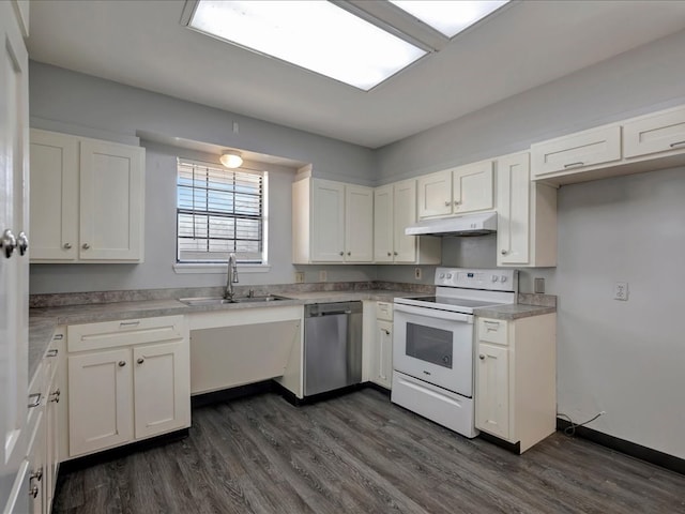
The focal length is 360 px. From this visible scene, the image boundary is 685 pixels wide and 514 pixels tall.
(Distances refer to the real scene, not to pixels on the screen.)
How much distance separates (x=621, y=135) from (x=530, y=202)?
26.0 inches

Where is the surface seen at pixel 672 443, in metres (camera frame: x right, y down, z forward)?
(2.07, 1.17, 2.28)

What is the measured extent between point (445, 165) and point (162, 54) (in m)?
2.54

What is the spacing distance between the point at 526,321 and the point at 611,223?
0.92 meters

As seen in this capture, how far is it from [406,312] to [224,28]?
2436 millimetres

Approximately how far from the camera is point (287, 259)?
3.80 meters

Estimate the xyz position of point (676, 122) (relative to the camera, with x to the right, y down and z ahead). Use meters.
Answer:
(1.85, -0.74, 2.01)

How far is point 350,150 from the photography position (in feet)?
13.6

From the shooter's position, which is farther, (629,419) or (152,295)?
(152,295)

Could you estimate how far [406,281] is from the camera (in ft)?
13.3

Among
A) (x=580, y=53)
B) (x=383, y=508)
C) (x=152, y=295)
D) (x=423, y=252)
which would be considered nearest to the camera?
(x=383, y=508)

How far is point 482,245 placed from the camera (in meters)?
3.31

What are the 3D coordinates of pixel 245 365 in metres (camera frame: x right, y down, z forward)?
(-0.86, 0.97, 3.22)

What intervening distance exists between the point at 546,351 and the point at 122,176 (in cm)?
337

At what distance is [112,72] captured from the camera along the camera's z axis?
2.59 meters

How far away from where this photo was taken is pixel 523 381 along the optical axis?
2.52 metres

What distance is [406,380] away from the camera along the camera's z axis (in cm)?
317

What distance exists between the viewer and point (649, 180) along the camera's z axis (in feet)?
7.83

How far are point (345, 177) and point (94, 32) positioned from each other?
2471 millimetres

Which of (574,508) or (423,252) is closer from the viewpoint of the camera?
(574,508)

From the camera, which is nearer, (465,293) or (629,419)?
(629,419)

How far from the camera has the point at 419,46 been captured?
7.20 ft

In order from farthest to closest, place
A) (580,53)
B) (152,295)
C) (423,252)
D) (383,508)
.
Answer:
(423,252) > (152,295) > (580,53) > (383,508)
